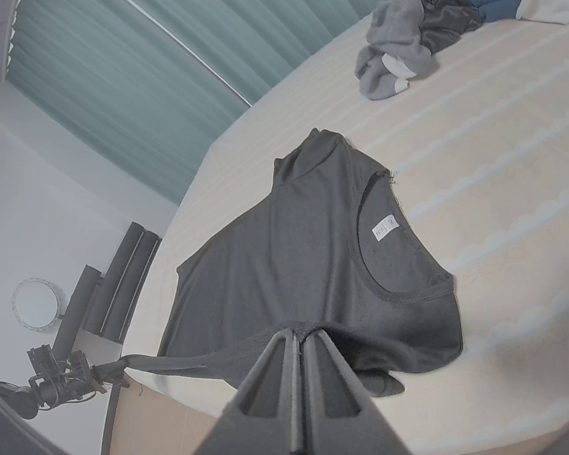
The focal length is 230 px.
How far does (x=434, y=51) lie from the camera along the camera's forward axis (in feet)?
1.075

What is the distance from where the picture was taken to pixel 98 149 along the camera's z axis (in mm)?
2086

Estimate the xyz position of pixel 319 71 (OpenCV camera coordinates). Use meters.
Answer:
(0.137, -0.630, 0.792)

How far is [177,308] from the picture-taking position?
1.762 ft

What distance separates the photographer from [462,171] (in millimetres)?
211

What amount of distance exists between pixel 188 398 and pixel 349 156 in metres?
0.534

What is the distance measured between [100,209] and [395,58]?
2812 mm

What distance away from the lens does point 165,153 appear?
2134 mm

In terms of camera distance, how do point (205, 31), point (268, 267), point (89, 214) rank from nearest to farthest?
point (268, 267) → point (205, 31) → point (89, 214)

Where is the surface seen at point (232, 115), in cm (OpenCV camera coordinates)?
(-43.3, -91.5, 171.6)

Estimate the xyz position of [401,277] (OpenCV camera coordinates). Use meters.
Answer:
(0.119, 0.053, 0.213)

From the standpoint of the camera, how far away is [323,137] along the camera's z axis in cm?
43.0

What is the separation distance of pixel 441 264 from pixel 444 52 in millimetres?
435

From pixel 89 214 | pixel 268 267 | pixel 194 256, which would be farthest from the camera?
pixel 89 214

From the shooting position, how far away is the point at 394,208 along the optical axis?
257 millimetres

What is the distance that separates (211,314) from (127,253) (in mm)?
2211

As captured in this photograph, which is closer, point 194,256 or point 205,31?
point 194,256

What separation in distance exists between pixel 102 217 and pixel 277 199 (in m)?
2.543

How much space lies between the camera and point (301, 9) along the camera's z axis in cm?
104.0

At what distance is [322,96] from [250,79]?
1159mm

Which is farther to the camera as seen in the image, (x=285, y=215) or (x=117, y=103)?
(x=117, y=103)

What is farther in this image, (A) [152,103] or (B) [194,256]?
(A) [152,103]

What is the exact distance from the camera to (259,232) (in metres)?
0.447
